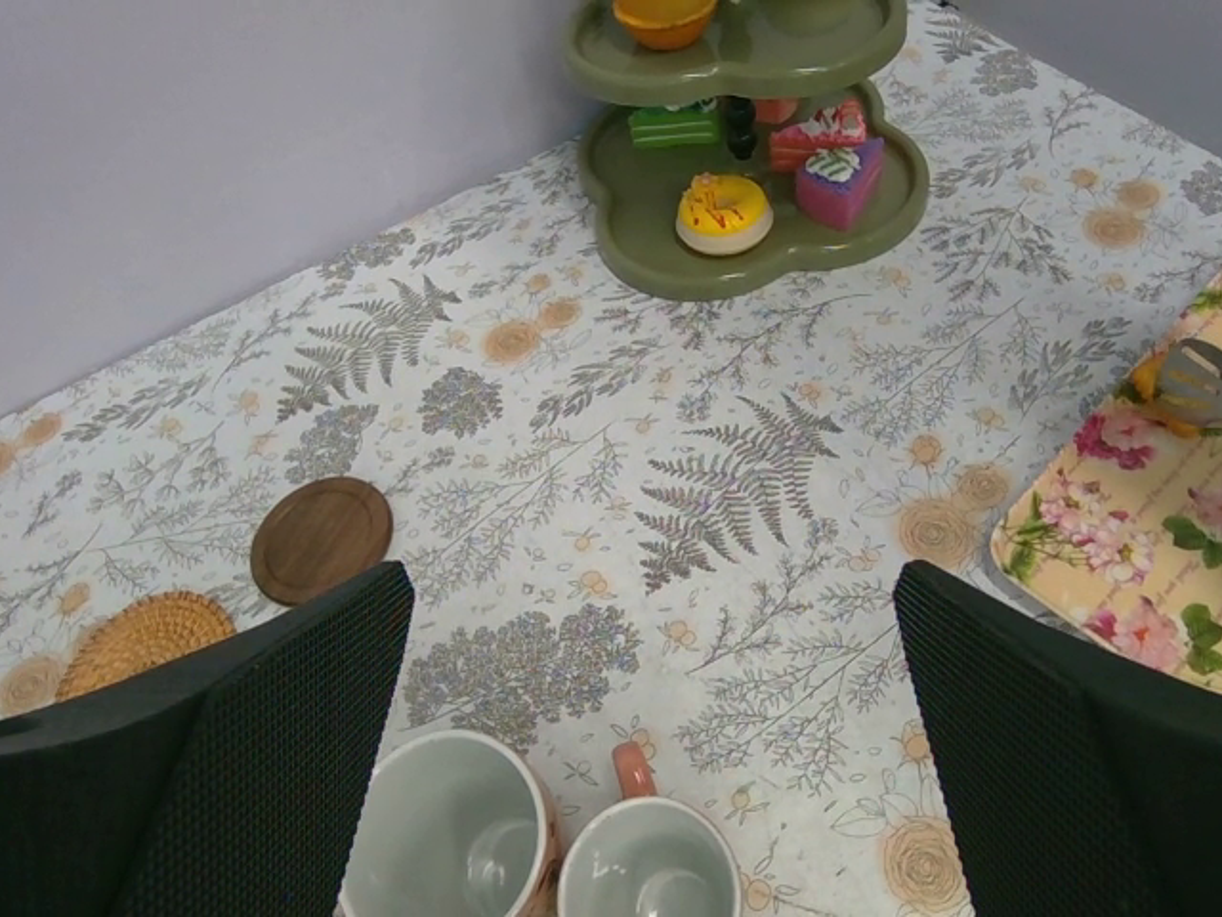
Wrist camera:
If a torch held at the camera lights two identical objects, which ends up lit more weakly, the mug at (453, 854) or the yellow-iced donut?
the yellow-iced donut
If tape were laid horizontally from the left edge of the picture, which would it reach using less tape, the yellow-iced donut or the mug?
the mug
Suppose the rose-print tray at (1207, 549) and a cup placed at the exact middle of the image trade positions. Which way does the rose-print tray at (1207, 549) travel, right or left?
left
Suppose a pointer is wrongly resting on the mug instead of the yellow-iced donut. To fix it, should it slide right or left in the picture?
right
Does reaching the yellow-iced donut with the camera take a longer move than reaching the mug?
yes
